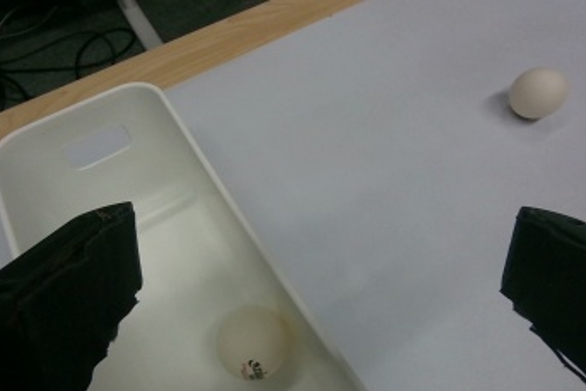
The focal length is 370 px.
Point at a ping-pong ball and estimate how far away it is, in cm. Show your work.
Pixel: (255, 342)
Edge pixels: (217, 343), (293, 343)
Apparent size = 293 - 217 = 76 px
Actual size ≈ 4.6 cm
Distance from the camera = focal length × actual size / apparent size = 370 × 4.6 / 76 = 22.4 cm
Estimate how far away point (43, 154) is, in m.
0.219
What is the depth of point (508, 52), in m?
0.355
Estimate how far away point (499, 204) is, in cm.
27.0
